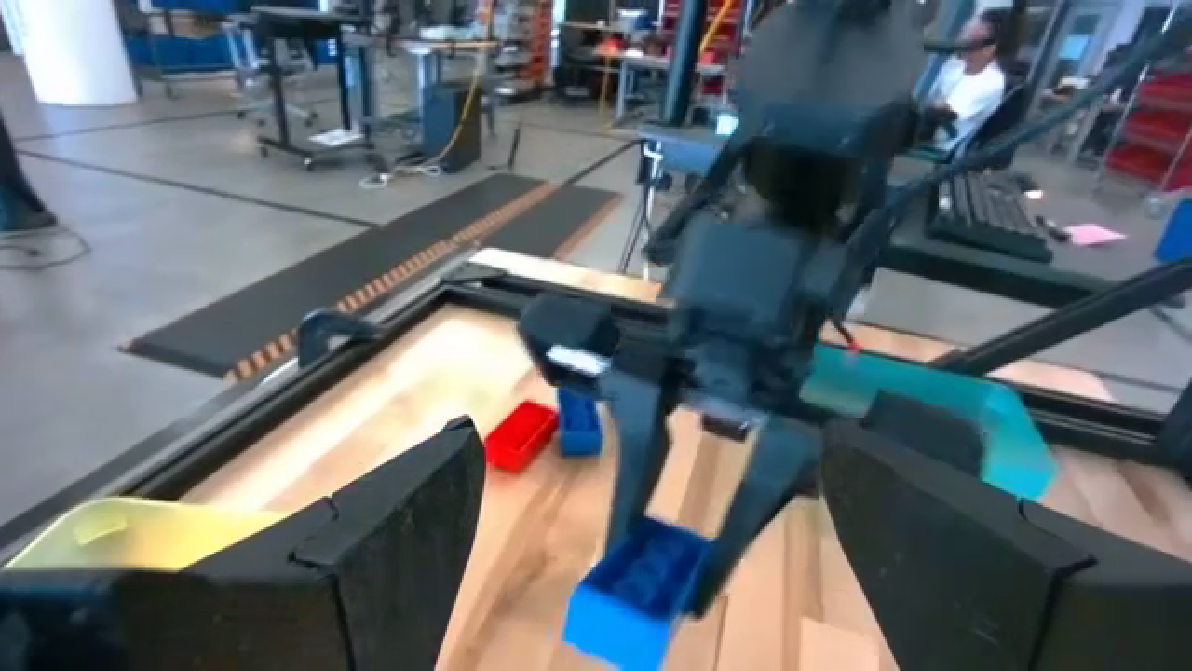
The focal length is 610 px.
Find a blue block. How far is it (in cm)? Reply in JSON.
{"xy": [630, 597], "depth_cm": 19.1}
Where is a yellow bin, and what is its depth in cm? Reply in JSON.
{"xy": [118, 532], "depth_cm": 30.9}
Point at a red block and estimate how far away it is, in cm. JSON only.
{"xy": [524, 431], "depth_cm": 46.7}
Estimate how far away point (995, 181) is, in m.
1.145
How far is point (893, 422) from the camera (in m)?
0.211
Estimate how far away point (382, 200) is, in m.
3.695
